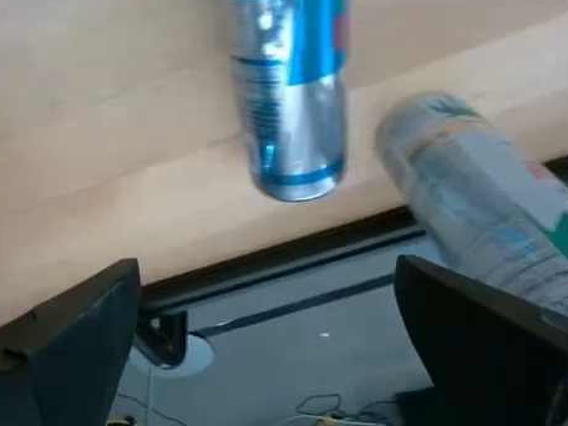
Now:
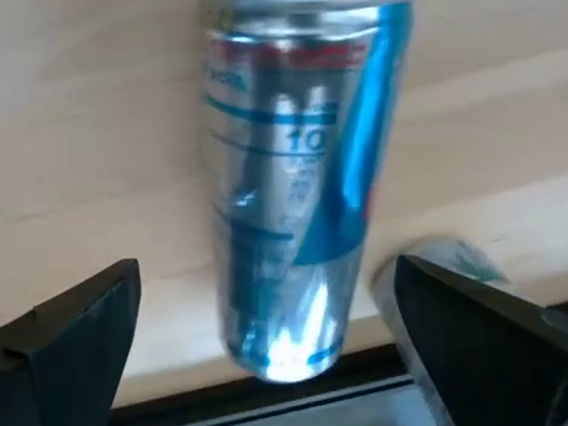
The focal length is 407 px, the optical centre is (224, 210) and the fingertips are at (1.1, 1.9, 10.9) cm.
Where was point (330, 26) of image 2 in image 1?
out of view
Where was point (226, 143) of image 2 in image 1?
out of view
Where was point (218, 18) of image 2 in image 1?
out of view
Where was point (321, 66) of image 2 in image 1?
out of view
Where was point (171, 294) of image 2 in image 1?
[215, 164]
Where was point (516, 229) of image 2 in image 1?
[497, 83]
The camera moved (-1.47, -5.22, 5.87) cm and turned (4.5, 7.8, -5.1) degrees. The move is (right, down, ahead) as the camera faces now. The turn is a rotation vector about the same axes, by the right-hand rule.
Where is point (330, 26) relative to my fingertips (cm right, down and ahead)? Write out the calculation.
Match in image 1: out of view, so can't triangulate
Depth by eye ~ 10.2 cm
Right of the camera = (x - centre x) * depth / focal length = (330 - 224) * 10.2 / 407 = 2.7 cm
Down from the camera = (y - centre y) * depth / focal length = (26 - 210) * 10.2 / 407 = -4.6 cm
From the fingertips = (right, down, depth) - fingertips = (2.7, -4.6, 10.2) - (1.1, 1.9, 10.9) = (1.6, -6.5, -0.7) cm
If I closed now, would that point be between the fingertips? no
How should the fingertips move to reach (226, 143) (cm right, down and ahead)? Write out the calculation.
Match in image 1: out of view, so can't triangulate
Depth by eye ~ 12.4 cm
Right of the camera = (x - centre x) * depth / focal length = (226 - 224) * 12.4 / 407 = 0.1 cm
Down from the camera = (y - centre y) * depth / focal length = (143 - 210) * 12.4 / 407 = -2.0 cm
From the fingertips = (right, down, depth) - fingertips = (0.1, -2.0, 12.4) - (1.1, 1.9, 10.9) = (-1.0, -3.9, 1.5) cm
If I closed now, would that point be between the fingertips? no
